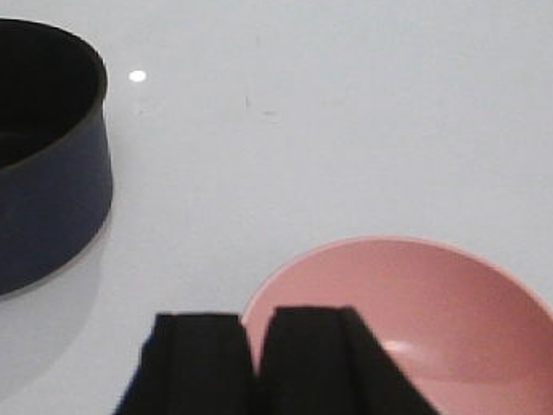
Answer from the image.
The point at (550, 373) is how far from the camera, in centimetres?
It's 33.8 centimetres away.
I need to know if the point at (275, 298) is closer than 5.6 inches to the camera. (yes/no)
No.
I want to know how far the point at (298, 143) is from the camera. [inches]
Somewhere near 20.8 inches.
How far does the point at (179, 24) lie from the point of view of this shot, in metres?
I'd estimate 0.658 metres.
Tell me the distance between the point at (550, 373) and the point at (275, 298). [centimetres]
The distance is about 11.7 centimetres.
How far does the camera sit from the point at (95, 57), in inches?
It's about 17.5 inches away.
